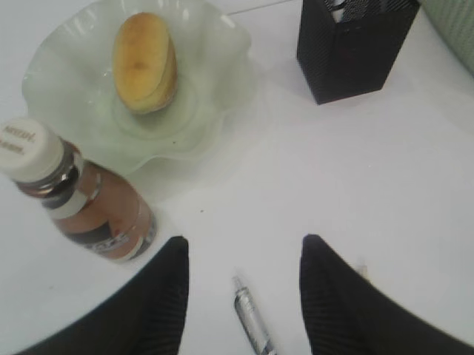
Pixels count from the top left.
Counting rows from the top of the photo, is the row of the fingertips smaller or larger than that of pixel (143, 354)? smaller
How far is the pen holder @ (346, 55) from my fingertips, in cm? 25.3
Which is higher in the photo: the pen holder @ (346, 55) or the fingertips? the pen holder @ (346, 55)
